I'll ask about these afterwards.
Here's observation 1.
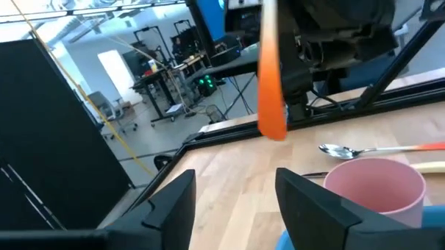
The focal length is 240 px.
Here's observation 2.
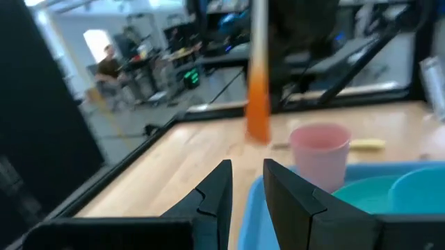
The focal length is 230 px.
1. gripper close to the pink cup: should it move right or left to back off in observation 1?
Left.
